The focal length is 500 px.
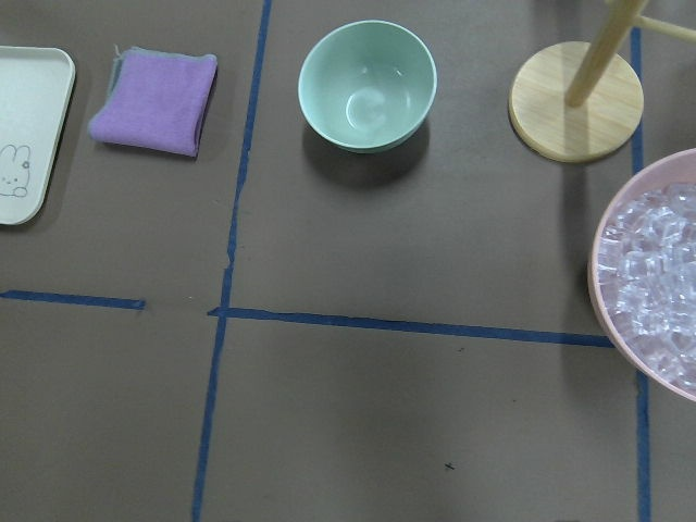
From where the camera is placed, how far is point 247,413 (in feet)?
1.629

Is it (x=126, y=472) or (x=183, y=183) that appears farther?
(x=183, y=183)

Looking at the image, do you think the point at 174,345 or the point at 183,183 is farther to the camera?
the point at 183,183

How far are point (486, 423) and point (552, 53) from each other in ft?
1.234

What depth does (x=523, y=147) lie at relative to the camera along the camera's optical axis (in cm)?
51.2

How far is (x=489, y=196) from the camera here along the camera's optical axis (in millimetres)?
507

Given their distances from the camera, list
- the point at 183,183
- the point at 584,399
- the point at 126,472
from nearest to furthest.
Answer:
1. the point at 584,399
2. the point at 126,472
3. the point at 183,183

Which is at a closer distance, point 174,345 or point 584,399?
point 584,399

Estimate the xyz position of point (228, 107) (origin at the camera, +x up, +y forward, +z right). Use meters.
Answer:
(0.172, 0.568, -0.136)

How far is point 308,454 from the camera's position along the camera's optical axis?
0.481 metres

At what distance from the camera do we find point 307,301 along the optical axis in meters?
0.512

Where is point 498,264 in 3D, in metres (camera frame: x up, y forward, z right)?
(-0.005, 0.492, 0.146)

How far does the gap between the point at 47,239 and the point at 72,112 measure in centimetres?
15.6

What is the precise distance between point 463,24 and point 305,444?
470 millimetres

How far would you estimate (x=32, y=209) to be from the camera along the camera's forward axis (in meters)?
0.573

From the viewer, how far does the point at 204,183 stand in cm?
55.4

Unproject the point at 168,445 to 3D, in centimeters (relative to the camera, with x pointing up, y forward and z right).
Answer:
(-18.5, 50.0, -18.0)

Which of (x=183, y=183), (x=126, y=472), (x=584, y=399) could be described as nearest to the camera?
(x=584, y=399)

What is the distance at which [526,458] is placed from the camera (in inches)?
17.85

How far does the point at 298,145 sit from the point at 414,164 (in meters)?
0.128

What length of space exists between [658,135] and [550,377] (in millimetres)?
262

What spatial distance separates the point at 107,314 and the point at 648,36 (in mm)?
637

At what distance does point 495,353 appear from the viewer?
47.6 centimetres
